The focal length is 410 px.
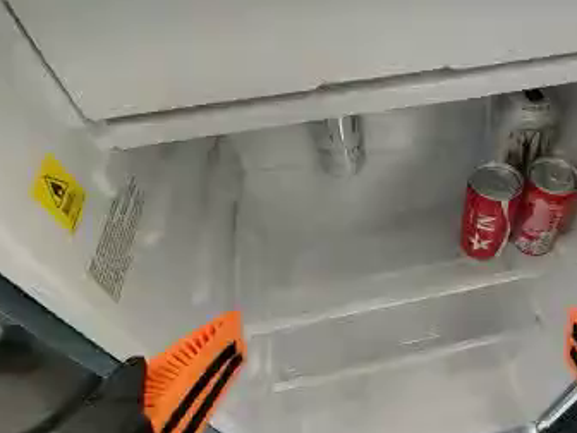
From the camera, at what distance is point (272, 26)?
21.6 centimetres

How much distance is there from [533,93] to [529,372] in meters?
0.468

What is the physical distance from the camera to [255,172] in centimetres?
62.3

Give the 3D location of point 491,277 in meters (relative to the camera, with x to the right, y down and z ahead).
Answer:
(0.219, 0.067, 0.411)

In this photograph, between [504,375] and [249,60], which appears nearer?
[249,60]

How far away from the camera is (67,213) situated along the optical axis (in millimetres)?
247

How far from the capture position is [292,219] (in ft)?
2.244

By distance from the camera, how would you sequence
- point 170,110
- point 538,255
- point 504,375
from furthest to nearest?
point 504,375, point 538,255, point 170,110

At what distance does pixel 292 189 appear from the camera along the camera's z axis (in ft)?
2.111

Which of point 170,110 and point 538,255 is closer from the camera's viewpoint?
point 170,110

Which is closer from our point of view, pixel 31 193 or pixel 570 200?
pixel 31 193

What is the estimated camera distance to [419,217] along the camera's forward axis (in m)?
0.674

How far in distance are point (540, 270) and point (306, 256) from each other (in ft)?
1.214

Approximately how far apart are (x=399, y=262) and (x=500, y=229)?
0.856 ft

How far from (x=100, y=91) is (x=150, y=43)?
4.0 cm

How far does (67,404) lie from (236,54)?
0.760 meters

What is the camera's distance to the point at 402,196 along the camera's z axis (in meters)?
0.651

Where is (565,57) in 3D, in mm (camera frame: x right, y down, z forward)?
(177, -105, 234)

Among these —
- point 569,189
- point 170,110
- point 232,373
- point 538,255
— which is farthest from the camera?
point 538,255

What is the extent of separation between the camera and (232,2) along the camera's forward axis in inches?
8.16

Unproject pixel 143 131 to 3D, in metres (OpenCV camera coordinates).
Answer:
(-0.079, -0.048, 0.266)

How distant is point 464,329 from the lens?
1.807 feet

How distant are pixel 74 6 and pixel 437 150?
0.493 meters
